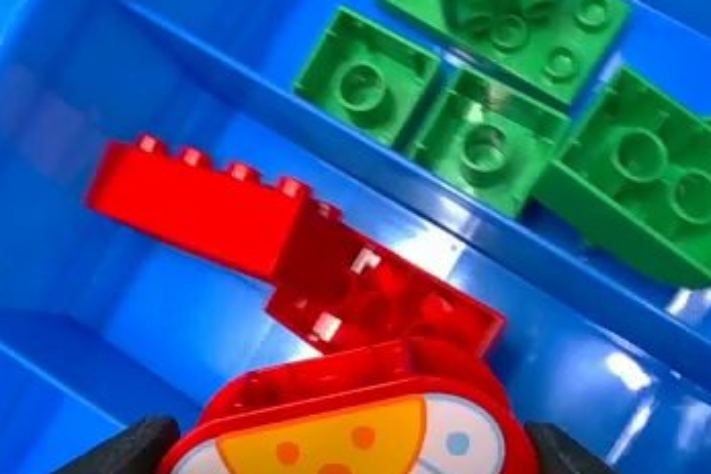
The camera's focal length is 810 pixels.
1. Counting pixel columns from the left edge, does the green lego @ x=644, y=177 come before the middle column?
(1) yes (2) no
(2)
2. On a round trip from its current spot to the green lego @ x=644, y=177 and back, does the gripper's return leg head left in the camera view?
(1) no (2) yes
(2)
